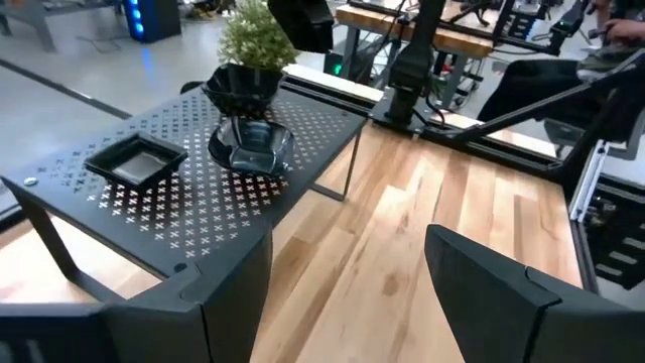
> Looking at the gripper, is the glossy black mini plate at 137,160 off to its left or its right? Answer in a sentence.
It's left for the glossy black mini plate at 137,160.
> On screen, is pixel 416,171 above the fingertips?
Yes.
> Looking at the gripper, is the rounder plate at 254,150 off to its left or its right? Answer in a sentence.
It's left for the rounder plate at 254,150.
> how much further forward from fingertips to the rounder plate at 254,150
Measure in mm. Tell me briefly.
Around 217 millimetres to go.
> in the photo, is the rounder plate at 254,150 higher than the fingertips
Yes.
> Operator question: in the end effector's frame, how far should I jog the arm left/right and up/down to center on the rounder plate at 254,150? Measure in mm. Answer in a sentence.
To center the rounder plate at 254,150 on the tool axis, the gripper moves 80 millimetres left and 24 millimetres down.
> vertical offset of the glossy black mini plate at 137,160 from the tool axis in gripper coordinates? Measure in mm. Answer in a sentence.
In the end effector's frame, the vertical correction needed to align with the glossy black mini plate at 137,160 is 30 millimetres down.
